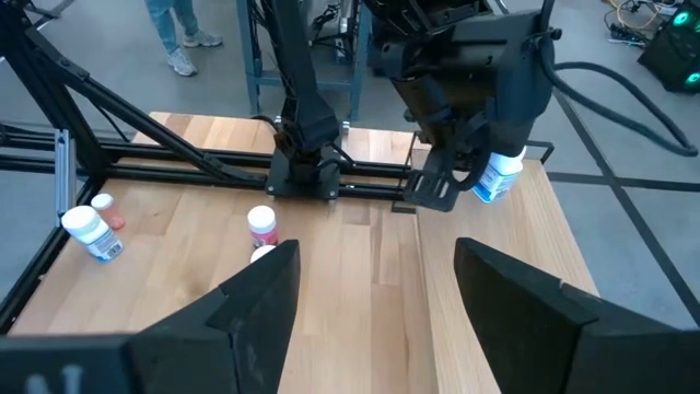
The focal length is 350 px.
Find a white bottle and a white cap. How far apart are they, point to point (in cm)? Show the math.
White bottle: at (83, 223), depth: about 46.8 cm
White cap: at (260, 215), depth: about 50.5 cm
Offset in the image plane: about 23.1 cm
Depth offset = 50.5 - 46.8 = 3.7 cm
Distance = sqrt(offset in the image plane^2 + depth offset^2) = sqrt(23.1^2 + 3.7^2) = 23.4 cm
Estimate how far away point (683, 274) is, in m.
1.353
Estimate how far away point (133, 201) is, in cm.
59.8
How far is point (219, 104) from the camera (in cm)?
187.5
